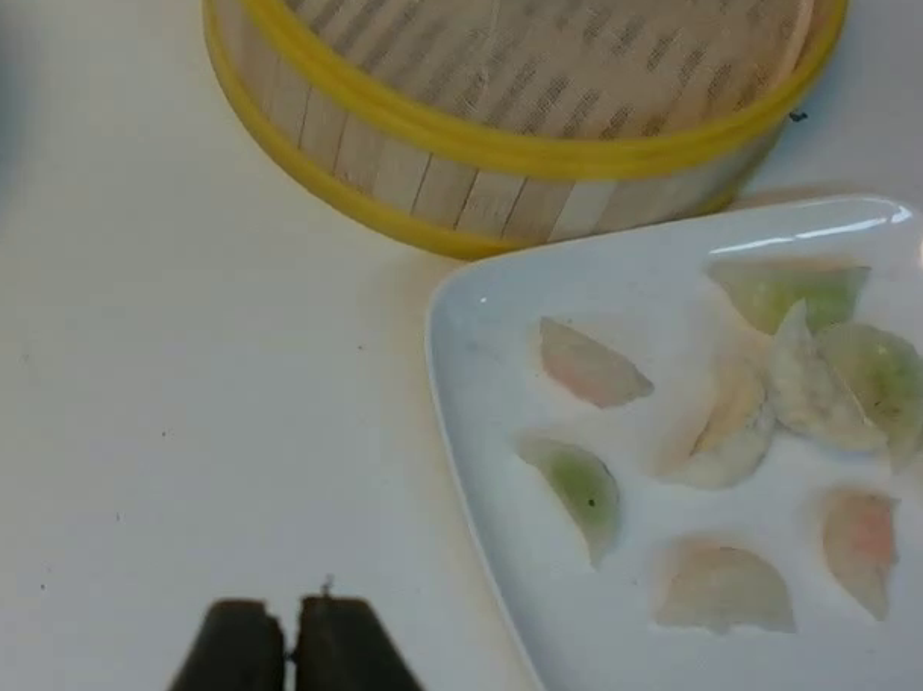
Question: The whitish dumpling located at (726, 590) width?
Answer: 31 mm

